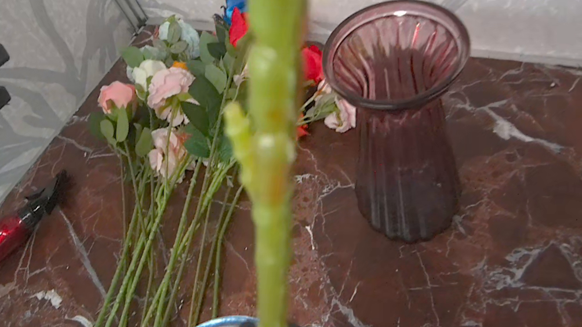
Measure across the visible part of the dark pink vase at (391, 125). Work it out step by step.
Real span ≈ 21.5 cm
Edges: (384, 233), (400, 1)
Span in the image = √((400 − 384)² + (233 − 1)²) = 233 px
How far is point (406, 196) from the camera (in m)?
0.343
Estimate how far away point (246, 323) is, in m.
0.090
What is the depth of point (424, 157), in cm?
31.5
